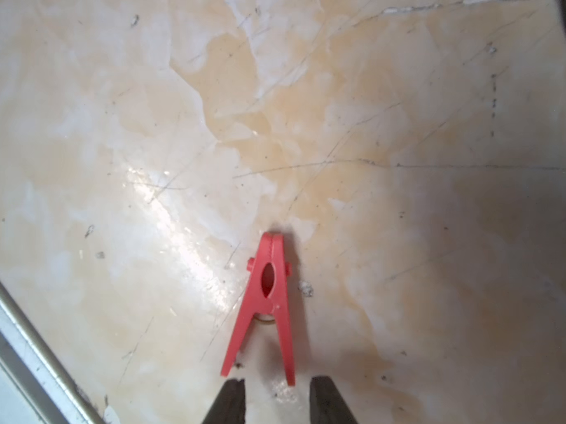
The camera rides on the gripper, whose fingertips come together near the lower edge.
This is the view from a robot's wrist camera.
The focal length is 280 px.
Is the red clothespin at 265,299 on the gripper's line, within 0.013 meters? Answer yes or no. no
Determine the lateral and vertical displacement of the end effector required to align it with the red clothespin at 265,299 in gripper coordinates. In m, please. You'd move 0.004 meters to the left and 0.025 meters up.
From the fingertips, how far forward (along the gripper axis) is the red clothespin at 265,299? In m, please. Roughly 0.020 meters ahead of the tips.
